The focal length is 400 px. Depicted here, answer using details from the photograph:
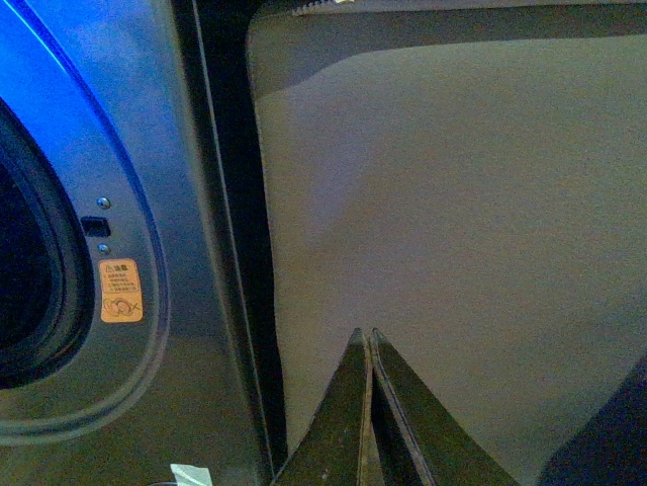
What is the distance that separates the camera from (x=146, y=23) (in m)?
0.209

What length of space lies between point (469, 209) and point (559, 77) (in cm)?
9.0

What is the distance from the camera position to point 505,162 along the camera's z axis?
25.2cm

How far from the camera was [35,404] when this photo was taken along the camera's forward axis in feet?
1.356

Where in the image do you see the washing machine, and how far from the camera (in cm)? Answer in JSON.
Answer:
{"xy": [192, 385], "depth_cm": 36.0}

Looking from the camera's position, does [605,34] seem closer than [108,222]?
Yes

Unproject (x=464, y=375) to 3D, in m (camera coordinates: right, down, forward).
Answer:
(0.121, 0.110, 0.345)

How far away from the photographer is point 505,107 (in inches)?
9.30

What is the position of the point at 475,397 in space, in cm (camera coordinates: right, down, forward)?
(13.5, 13.3, 35.7)

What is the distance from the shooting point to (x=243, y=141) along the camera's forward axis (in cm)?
28.5

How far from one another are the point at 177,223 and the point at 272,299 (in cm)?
12.0

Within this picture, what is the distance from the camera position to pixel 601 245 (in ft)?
0.906

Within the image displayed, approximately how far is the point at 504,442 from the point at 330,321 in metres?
0.218

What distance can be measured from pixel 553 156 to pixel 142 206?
270mm

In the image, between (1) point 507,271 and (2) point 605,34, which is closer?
(2) point 605,34

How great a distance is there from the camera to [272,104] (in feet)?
0.825

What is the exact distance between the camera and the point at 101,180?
26.8 cm

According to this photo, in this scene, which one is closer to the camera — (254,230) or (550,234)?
(550,234)
